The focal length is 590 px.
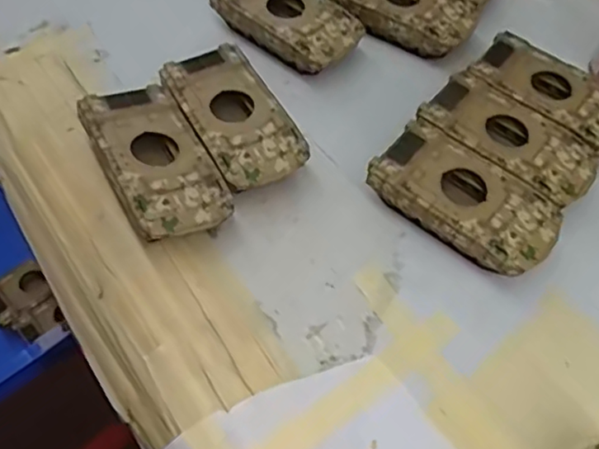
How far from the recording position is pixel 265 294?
29.3cm

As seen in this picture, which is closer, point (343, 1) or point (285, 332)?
point (285, 332)

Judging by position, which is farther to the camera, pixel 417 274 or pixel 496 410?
pixel 417 274

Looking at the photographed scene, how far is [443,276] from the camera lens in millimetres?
304

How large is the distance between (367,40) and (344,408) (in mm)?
241

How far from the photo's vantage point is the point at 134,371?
269mm

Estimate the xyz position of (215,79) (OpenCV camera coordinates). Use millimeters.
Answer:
(-48, -83, 336)

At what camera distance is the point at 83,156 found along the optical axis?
32.2cm

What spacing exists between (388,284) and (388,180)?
54 millimetres

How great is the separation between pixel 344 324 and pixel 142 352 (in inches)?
3.79

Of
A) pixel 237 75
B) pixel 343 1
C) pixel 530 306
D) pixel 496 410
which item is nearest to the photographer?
pixel 496 410

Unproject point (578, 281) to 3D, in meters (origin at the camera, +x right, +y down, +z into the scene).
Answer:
(0.145, 0.029, 0.307)

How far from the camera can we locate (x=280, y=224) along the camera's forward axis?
31.8 centimetres

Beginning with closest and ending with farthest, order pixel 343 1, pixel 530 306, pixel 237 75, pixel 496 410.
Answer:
pixel 496 410 → pixel 530 306 → pixel 237 75 → pixel 343 1

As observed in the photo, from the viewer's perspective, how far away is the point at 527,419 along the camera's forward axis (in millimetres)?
266

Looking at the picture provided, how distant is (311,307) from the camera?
292 millimetres

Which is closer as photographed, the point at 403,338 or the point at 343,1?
the point at 403,338

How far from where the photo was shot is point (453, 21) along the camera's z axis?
15.06 inches

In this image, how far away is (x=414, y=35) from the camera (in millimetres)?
379

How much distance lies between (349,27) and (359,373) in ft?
0.716

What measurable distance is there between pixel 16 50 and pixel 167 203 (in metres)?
0.174

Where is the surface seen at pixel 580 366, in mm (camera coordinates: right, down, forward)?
(134, 68, 282)

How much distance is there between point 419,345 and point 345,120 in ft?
0.483
